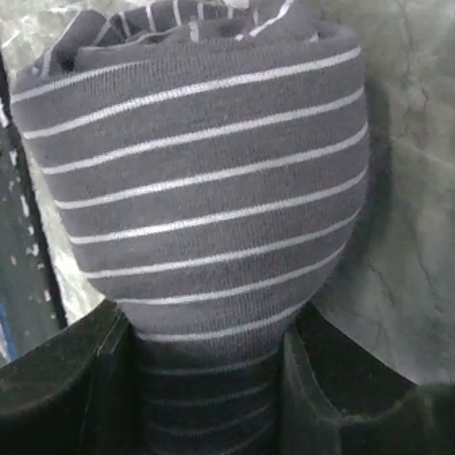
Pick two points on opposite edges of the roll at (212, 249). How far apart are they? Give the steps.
Physical size ≈ 4.9 cm
Endpoints: (101, 294), (366, 189)
Size in the image = √((366 − 101)² + (294 − 189)²) = 285 px
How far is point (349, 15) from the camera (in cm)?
11.7
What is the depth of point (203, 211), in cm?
9.0
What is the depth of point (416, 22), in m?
0.108
